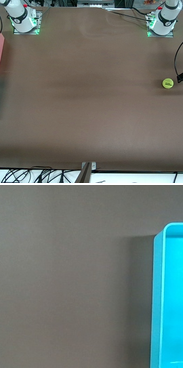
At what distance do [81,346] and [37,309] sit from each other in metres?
0.121

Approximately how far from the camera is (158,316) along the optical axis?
46.5 centimetres

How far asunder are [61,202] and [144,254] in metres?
0.190

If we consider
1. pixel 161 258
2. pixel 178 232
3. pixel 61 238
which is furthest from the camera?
pixel 61 238

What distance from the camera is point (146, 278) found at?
533mm

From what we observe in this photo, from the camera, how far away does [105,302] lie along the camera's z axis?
0.535 m

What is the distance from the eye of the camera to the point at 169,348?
54.6cm

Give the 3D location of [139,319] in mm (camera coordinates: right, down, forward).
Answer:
(100, 90, 539)

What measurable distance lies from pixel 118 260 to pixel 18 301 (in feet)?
0.713

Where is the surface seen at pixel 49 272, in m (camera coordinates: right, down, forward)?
(-0.083, -0.008, 0.528)

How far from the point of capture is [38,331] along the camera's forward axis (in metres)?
0.537

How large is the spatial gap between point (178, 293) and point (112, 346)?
0.176 metres

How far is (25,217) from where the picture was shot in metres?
0.519

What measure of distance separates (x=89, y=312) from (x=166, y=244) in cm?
20.5

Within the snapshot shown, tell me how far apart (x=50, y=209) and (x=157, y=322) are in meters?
0.295

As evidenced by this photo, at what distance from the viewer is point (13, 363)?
541mm

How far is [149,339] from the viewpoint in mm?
542

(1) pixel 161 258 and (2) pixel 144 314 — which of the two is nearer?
(1) pixel 161 258

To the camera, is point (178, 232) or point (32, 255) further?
point (32, 255)

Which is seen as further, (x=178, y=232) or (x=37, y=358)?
(x=37, y=358)

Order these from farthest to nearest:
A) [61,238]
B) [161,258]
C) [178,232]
[61,238], [178,232], [161,258]

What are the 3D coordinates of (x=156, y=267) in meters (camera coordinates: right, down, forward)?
(0.121, -0.016, 0.497)

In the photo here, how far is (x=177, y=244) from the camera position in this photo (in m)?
0.530
